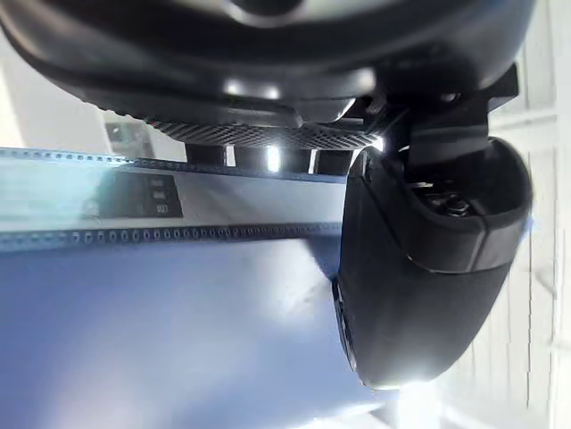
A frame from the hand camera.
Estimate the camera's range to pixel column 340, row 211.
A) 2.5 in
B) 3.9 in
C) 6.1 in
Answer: B)
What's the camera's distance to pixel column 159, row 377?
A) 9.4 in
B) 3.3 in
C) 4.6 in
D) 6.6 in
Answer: B)
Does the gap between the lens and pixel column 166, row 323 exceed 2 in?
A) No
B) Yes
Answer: B)
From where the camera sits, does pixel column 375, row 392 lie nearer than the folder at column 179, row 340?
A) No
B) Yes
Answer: A)
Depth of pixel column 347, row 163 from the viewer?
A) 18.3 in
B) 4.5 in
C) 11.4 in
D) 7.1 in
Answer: B)
